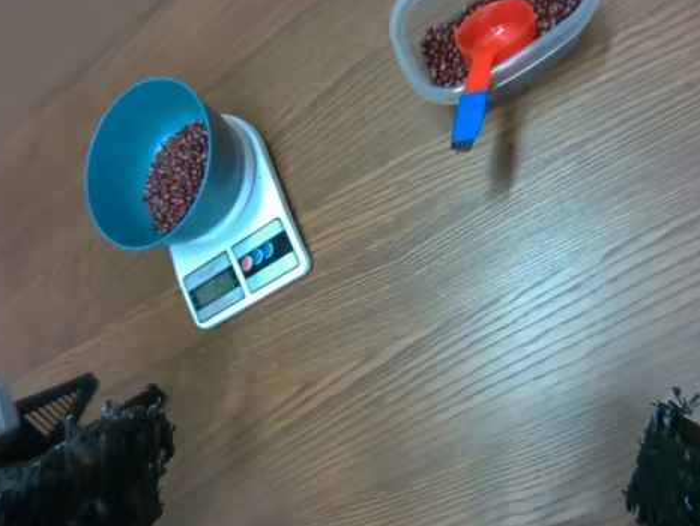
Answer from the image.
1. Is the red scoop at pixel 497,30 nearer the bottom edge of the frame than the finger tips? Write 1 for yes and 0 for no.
0
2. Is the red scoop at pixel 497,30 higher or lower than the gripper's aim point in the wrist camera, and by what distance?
up by 2.9 inches
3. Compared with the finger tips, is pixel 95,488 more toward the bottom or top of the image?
bottom
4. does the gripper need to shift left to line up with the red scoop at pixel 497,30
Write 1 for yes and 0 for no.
0
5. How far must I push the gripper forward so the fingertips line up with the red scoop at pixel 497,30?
~14.2 inches
